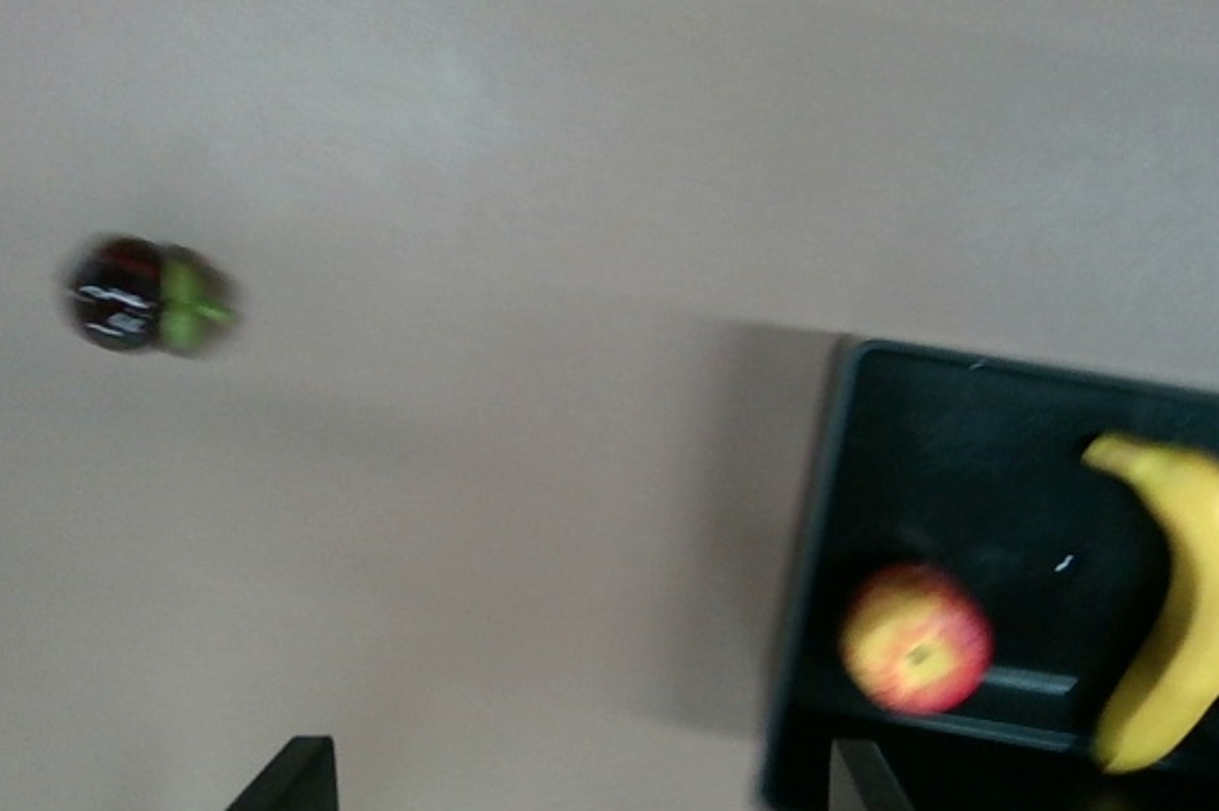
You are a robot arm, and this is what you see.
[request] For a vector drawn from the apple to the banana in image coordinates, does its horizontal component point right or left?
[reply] Right.
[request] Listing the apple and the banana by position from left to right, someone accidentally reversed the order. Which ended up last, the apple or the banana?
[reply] The apple.
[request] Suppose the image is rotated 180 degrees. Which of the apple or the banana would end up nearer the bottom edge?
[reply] The banana.
